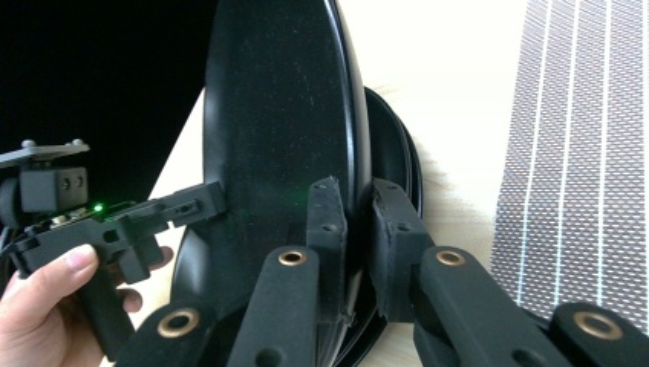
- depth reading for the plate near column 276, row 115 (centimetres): 18.7
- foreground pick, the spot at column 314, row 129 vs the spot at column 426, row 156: spot at column 314, row 129
